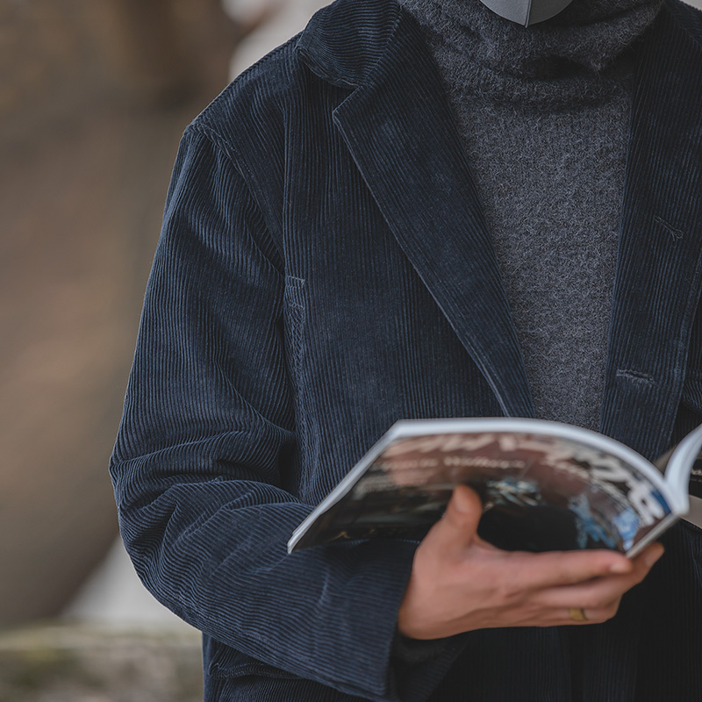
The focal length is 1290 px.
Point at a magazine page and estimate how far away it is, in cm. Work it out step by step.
Location: (507, 484)
Edges: (331, 495), (665, 490)
Size in the image = √((665 − 331)² + (495 − 490)²) = 334 px
Actual size ≈ 20.0 cm
Depth = focal length × actual size ÷ size in the image = 1290 × 20.0 ÷ 334 = 77.2 cm
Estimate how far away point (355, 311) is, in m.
1.01
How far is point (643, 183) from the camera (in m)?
1.05
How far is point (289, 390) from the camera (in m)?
1.05
